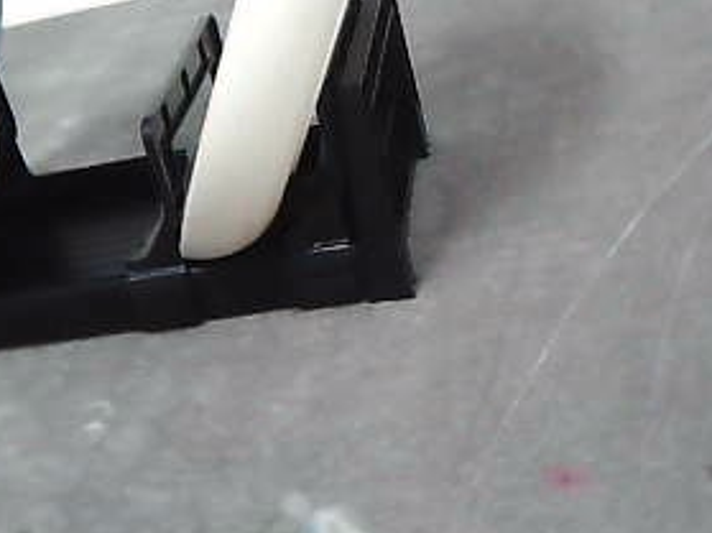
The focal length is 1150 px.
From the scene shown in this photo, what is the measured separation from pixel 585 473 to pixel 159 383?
154 millimetres

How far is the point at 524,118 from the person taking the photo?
1.623 ft

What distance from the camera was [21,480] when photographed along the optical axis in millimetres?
362

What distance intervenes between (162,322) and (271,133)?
0.106 meters

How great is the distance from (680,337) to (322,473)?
0.372 ft

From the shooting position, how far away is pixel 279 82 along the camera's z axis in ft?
1.086

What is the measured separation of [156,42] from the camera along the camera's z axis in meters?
0.696

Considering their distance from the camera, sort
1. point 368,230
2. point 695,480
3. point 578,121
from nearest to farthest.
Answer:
point 695,480 → point 368,230 → point 578,121

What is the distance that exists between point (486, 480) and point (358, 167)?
0.118 meters

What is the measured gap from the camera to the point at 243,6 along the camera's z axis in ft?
1.048

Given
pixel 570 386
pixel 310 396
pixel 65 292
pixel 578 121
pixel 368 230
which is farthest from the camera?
pixel 578 121

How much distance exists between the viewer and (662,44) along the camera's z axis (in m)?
0.521

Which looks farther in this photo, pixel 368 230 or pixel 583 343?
pixel 368 230

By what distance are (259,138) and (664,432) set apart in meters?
0.143

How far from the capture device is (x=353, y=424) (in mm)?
347

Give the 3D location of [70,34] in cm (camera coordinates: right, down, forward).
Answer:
(-18.7, -15.2, 75.6)

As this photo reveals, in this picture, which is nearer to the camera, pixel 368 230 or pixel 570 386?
pixel 570 386

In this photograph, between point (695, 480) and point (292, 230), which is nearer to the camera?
point (695, 480)

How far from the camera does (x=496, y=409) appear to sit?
1.107 feet

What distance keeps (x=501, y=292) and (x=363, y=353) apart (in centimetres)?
5.1

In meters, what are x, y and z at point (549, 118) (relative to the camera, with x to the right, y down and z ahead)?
(0.081, -0.062, 0.488)

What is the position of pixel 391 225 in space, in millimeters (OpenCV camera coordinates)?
(12, -14, 389)

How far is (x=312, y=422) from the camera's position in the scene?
352 mm
